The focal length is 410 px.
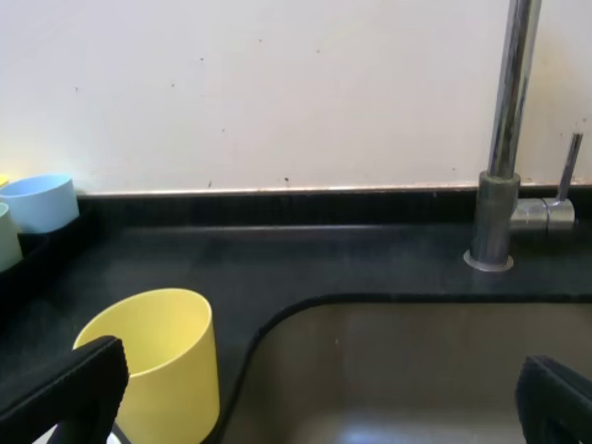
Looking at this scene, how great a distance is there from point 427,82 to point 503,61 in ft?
0.378

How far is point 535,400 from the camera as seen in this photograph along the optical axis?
86 mm

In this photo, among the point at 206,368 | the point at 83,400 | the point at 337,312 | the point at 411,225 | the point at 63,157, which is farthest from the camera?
the point at 63,157

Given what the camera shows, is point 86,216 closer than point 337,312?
No

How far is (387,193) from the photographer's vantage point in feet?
1.598

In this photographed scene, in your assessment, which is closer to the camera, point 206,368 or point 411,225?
point 206,368

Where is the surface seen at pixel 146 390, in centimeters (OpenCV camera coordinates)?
(-7.7, 8.7, 21.2)

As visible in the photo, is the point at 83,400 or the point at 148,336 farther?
the point at 148,336

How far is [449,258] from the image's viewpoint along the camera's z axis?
432 mm

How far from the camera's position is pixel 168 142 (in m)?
0.526

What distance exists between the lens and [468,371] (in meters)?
0.381

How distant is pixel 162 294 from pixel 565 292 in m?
0.358

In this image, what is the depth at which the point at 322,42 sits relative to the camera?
46.4 cm

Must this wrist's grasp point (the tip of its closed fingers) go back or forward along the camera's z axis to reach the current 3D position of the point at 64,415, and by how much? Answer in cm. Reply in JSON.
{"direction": "back", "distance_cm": 2.0}

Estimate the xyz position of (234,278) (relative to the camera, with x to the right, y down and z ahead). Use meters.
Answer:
(-0.063, 0.059, 0.429)

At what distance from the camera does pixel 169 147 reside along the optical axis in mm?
528

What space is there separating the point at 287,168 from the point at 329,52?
14.7 cm

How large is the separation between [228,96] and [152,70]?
0.315 ft

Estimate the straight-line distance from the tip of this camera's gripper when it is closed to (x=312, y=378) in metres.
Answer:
0.300

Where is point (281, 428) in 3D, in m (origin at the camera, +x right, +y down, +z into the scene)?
(-0.012, 0.180, 0.350)

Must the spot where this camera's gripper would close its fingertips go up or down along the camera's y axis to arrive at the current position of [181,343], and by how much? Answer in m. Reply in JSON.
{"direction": "down", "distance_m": 0.047}

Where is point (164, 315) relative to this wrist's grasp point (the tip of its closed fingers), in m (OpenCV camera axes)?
(-0.093, 0.026, 0.175)

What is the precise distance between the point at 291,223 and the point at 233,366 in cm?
23.7

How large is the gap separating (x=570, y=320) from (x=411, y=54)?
326mm

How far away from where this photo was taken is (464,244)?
1.490ft

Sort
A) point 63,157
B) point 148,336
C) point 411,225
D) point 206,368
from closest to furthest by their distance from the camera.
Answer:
point 206,368 → point 148,336 → point 411,225 → point 63,157

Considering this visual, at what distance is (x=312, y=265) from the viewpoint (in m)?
0.435
